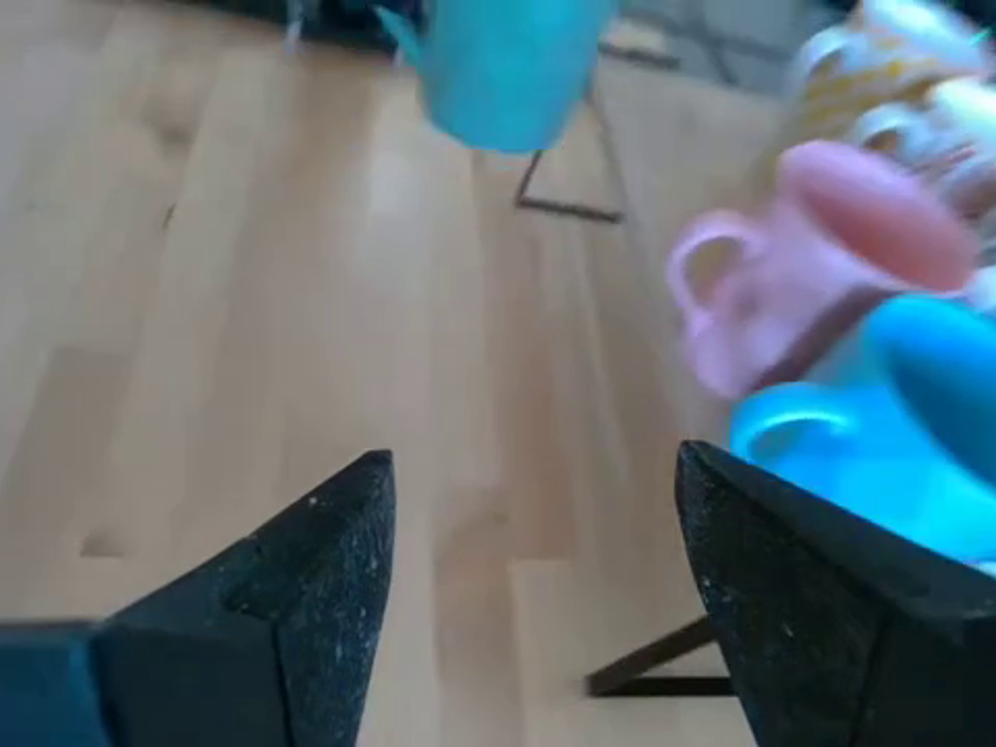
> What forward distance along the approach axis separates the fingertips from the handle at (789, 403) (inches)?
4.2
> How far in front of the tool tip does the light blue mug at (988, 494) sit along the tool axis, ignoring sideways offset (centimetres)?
7.9
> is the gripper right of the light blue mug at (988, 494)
No
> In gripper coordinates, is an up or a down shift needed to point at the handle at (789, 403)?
down
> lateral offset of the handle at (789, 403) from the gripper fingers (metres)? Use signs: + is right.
+0.095
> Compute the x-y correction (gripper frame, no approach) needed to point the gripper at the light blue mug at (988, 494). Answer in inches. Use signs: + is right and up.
(+5.8, -1.9)
